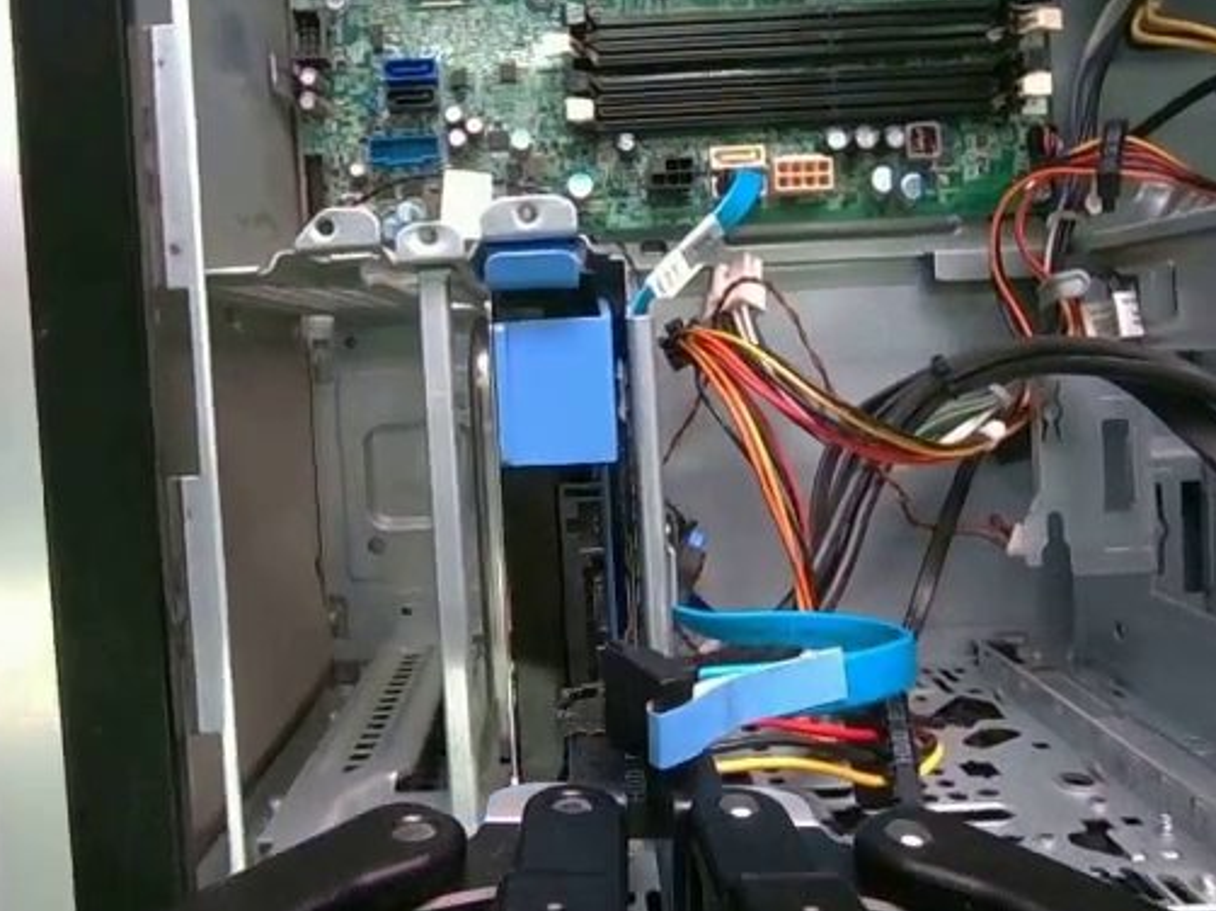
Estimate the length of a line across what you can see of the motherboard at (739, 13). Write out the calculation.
Physical size ≈ 23.6 cm
Edges: (294, 13), (1035, 13)
Size in the image = 1035 - 294 = 741 px
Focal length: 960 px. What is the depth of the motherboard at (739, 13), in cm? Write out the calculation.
Distance from the camera = focal length × physical size / size in the image = 960 × 23.6 / 741 = 30.6 cm
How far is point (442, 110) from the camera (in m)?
0.32
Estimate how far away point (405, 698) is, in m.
0.27
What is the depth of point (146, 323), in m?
0.16
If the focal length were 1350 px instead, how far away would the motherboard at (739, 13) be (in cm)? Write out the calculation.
Distance from the camera = focal length × physical size / size in the image = 1350 × 23.6 / 741 = 43.0 cm
